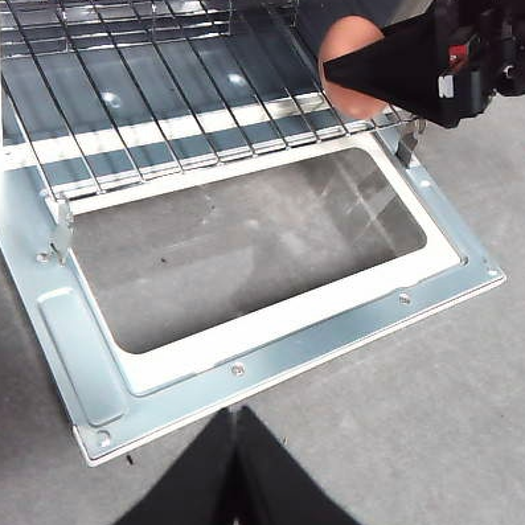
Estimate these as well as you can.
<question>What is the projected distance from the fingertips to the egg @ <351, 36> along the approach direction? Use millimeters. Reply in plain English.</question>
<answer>Ignoring sideways offset, the egg @ <351, 36> is ahead of the fingertips along the gripper's pointing direction by 277 mm.</answer>
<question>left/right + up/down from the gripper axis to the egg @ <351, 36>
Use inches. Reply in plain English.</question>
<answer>The alignment correction needed for the egg @ <351, 36> in the tool frame is 2.6 in right and 3.2 in up.</answer>
